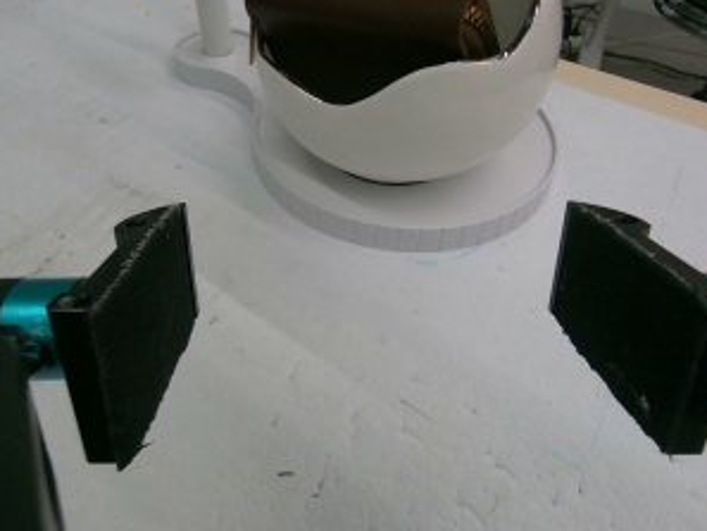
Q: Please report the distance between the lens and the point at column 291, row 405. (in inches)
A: 7.5 in
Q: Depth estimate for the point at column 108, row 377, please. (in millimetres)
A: 73 mm
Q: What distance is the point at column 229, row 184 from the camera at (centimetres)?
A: 26.9 cm
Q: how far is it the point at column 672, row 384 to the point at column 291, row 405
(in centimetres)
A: 13.4 cm
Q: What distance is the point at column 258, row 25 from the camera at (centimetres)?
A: 22.2 cm
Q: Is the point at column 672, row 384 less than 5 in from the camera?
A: yes
